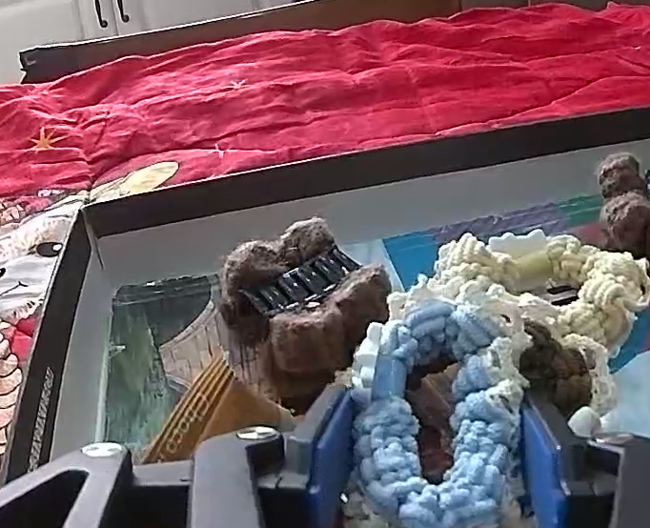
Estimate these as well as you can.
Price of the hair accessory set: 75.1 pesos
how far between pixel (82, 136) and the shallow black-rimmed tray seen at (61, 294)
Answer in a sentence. It's about 9.4 in.
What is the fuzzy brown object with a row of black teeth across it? A hair claw clip
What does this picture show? A gripper holds a textured hair scrunchie above a shallow box containing hair accessories and other small items, set on a patterned red cloth.
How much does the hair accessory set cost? 75.1 pesos
